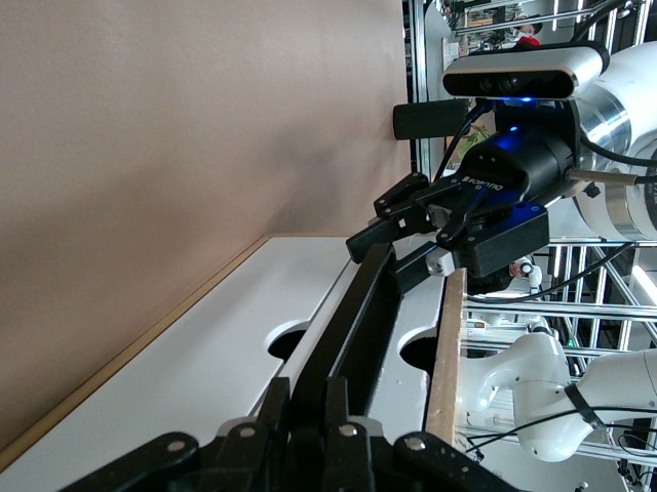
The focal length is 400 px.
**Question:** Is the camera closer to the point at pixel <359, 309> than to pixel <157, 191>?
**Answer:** yes

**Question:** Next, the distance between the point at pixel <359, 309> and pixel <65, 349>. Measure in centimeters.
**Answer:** roughly 17.7 cm

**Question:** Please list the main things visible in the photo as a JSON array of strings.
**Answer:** ["robotic gripper", "camera", "white robot arm", "black bar", "white panel", "black cables", "metal framework"]

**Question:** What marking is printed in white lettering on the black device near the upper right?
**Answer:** The word ROBOTIQ

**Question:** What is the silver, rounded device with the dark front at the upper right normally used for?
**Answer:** Capturing images

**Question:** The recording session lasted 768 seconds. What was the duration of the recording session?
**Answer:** The recording session lasted 768 seconds.

